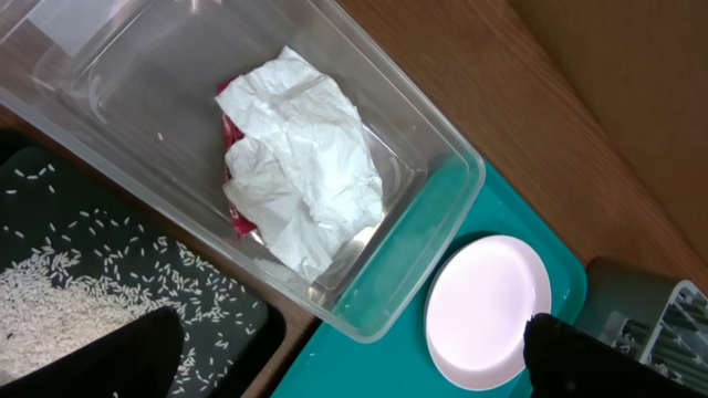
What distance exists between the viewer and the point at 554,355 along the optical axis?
3.23 inches

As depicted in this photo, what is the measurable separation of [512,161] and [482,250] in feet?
0.399

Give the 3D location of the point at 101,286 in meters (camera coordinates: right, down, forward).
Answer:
(-0.213, 0.073, 0.298)

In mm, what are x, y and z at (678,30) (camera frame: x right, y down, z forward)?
(324, -170, 357)

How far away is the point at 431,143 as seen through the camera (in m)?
0.356

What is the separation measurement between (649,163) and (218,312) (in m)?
0.600

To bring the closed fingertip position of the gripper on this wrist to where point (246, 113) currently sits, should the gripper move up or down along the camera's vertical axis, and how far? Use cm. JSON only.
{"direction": "up", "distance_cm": 10.2}

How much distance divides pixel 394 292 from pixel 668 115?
0.415m

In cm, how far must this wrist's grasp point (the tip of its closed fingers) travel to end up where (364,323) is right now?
22.4

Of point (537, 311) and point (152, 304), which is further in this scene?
point (537, 311)

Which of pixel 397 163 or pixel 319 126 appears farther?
pixel 397 163

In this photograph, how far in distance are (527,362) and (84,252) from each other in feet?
1.096

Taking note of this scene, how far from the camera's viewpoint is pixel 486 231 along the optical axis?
440 mm

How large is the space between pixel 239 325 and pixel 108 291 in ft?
0.374

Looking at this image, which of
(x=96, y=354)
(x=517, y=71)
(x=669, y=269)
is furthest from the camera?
(x=669, y=269)

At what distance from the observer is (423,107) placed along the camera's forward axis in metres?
0.292

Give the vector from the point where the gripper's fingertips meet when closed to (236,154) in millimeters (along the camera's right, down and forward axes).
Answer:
(-92, -70, 185)

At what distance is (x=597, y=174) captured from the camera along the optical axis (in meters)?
0.514

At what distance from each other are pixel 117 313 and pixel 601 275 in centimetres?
58.3

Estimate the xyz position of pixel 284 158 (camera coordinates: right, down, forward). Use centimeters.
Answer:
(-5.8, -3.4, 29.5)

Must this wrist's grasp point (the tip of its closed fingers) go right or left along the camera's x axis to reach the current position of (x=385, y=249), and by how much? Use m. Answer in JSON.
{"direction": "right", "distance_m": 0.032}

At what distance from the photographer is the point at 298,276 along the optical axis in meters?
0.345

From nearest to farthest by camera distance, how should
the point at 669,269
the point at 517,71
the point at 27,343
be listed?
1. the point at 27,343
2. the point at 517,71
3. the point at 669,269

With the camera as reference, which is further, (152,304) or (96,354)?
(152,304)

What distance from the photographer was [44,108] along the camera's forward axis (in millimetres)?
274

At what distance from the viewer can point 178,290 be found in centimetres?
32.1

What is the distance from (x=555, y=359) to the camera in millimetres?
81
